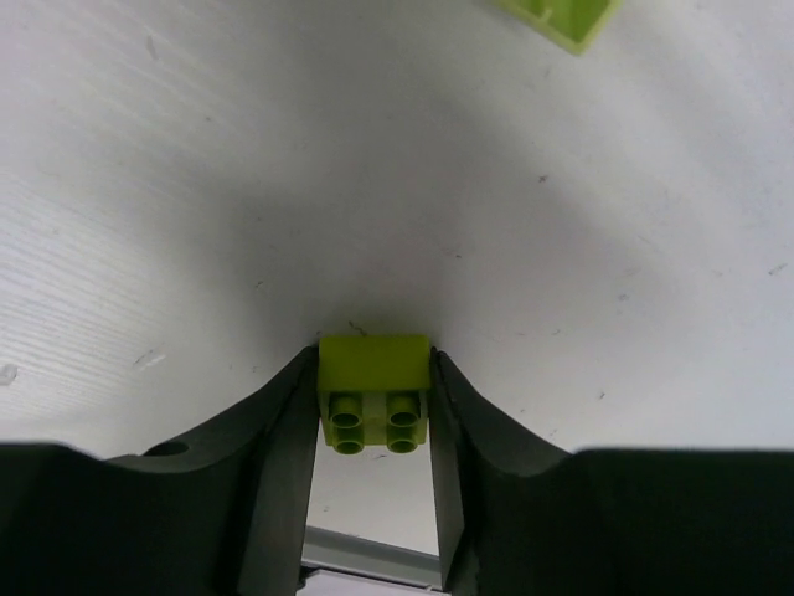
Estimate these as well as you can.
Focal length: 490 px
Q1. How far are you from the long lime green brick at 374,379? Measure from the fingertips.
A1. Around 15 millimetres

